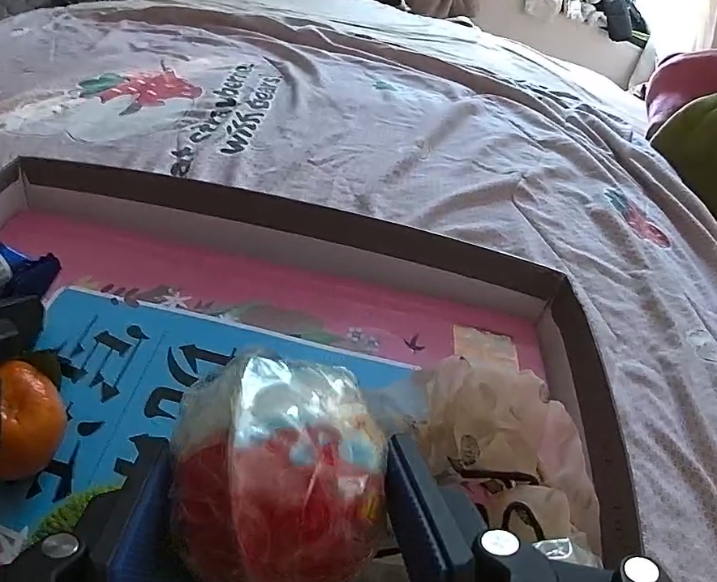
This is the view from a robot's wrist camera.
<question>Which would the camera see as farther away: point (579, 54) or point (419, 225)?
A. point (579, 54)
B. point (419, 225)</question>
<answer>A. point (579, 54)</answer>
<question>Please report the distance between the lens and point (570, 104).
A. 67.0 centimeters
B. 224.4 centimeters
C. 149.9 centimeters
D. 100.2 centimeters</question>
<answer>A. 67.0 centimeters</answer>
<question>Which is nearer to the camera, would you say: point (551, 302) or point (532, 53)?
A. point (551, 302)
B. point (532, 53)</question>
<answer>A. point (551, 302)</answer>
